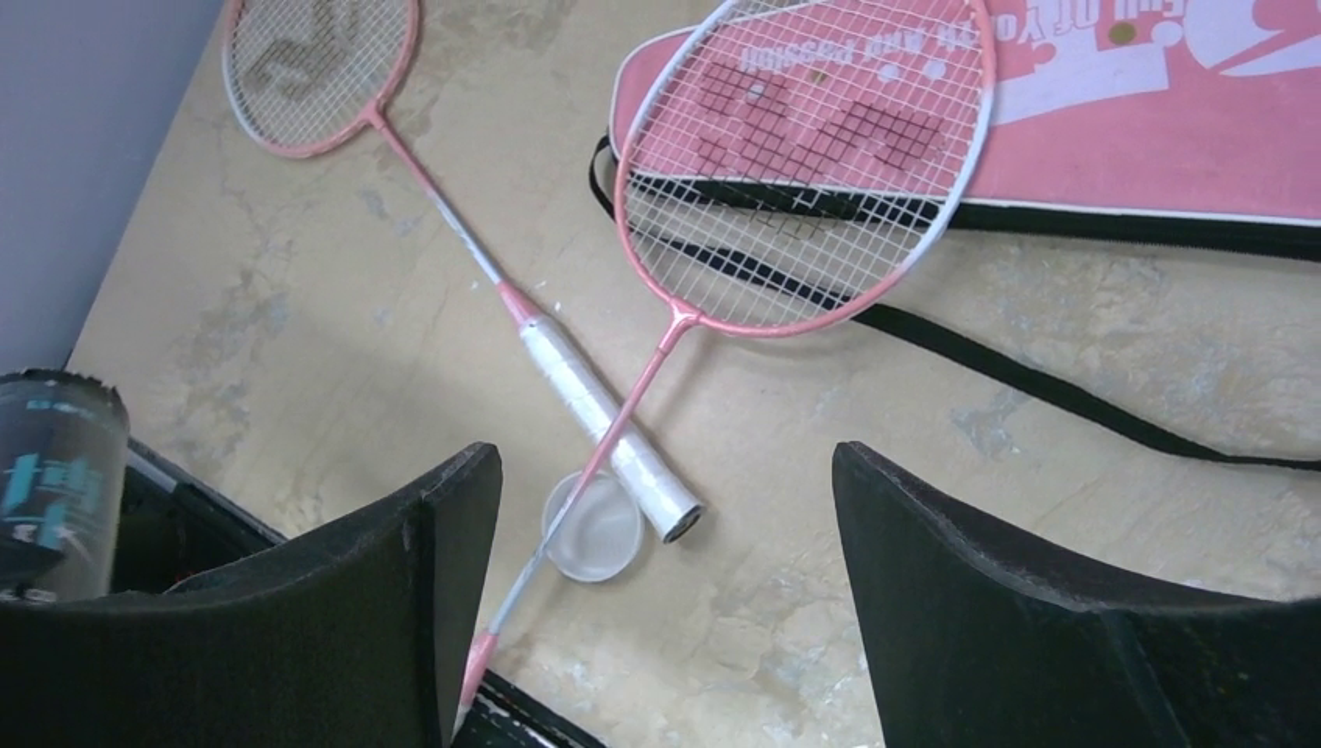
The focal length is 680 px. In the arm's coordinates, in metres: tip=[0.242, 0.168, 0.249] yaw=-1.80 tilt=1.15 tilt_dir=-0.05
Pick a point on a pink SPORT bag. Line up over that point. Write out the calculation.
Pink SPORT bag: at (1153, 147)
Spot straight below the gripper: (832, 501)
Offset right in the picture ≈ 0.164 m
Offset up in the picture ≈ 0.159 m
Picture right, in the arm's axes = (cos(yaw), sin(yaw)) = (cos(-1.80), sin(-1.80)) = (-0.227, -0.974)
Picture up, in the arm's axes = (-sin(yaw), cos(yaw)) = (0.974, -0.227)
Move = offset right × picture right + offset up × picture up = 0.164 × (-0.227, -0.974) + 0.159 × (0.974, -0.227) = (0.118, -0.196) m
New position = tip + move = (0.242, 0.168) + (0.118, -0.196) = (0.360, -0.028) m
Length of the move = √(0.118² + (-0.196)²) = 0.229 m
Lined up before the move (within 0.02 m)? 0.229 ≥ 0.02, so no
